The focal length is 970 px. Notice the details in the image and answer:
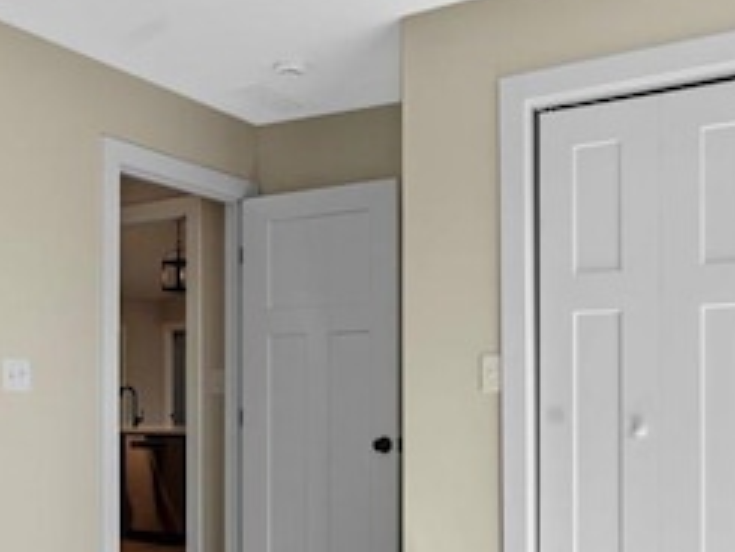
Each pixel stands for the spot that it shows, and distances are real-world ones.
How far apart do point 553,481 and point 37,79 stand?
2448mm

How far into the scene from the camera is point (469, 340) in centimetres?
343

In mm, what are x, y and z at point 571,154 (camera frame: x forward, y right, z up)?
(3362, 672, 388)

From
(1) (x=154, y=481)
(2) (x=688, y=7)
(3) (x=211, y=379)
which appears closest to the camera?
(2) (x=688, y=7)

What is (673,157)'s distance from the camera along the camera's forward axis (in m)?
3.19

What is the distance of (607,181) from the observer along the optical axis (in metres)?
3.30

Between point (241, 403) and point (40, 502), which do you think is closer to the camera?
point (40, 502)

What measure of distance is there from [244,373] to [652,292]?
2.26 metres

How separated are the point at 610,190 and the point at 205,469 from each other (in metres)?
2.60

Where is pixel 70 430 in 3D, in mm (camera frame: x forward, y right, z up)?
(3810, -1194, -623)

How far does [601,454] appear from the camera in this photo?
125 inches

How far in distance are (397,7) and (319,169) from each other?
1365 mm

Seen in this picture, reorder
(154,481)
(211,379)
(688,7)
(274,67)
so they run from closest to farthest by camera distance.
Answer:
1. (688,7)
2. (274,67)
3. (211,379)
4. (154,481)

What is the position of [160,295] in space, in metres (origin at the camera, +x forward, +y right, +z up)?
(9.54, -2.04, -0.21)

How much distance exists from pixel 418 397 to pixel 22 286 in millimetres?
1556

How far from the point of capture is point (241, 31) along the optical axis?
3.80 meters

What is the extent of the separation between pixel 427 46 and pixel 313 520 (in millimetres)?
2178

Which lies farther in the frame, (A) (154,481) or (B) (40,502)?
(A) (154,481)

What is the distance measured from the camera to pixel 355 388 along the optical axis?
4445 millimetres

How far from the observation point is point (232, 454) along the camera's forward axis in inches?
187

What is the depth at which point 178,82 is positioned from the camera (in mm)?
4371

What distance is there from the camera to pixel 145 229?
8126 mm
